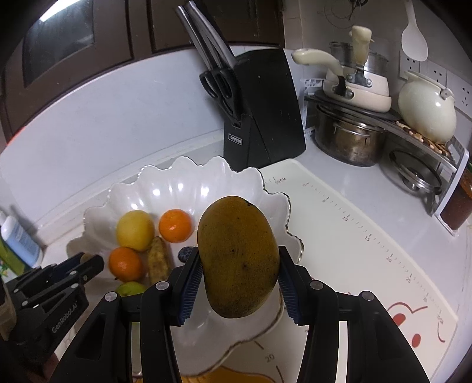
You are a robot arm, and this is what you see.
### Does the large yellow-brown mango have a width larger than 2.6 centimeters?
Yes.

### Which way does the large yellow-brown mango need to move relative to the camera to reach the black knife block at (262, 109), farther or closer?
Farther.

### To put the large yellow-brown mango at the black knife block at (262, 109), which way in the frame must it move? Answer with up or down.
Up.

